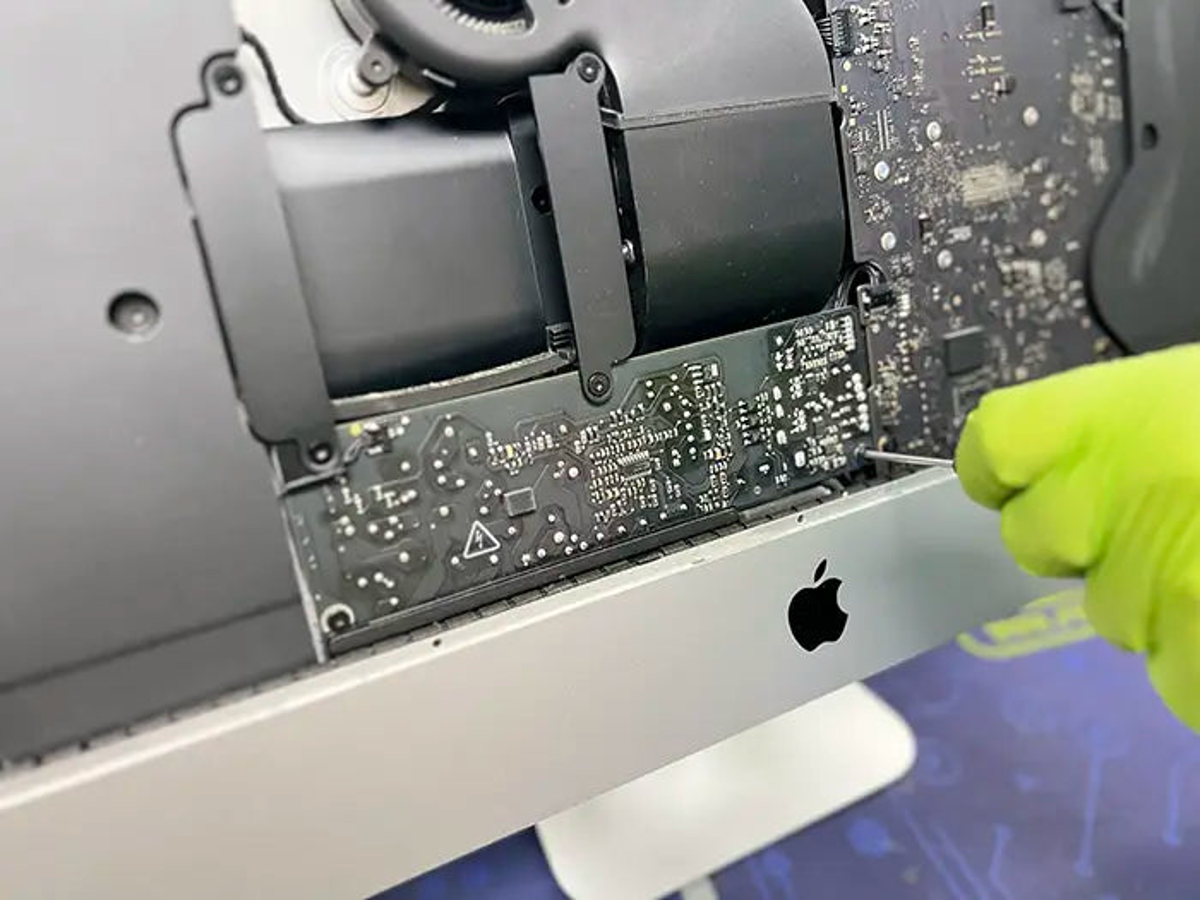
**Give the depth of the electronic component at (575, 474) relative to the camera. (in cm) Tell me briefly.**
The depth of the electronic component at (575, 474) is 48.5 centimeters.

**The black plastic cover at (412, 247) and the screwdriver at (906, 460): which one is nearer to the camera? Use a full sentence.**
Between the black plastic cover at (412, 247) and the screwdriver at (906, 460), the one more in the foreground is the black plastic cover.

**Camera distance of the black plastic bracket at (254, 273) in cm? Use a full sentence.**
The black plastic bracket at (254, 273) is at a depth of 42.6 centimeters.

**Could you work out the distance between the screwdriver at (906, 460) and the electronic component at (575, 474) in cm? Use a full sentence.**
The estimated distance from the electronic component at (575, 474) to the screwdriver at (906, 460) is 13.1 centimeters.

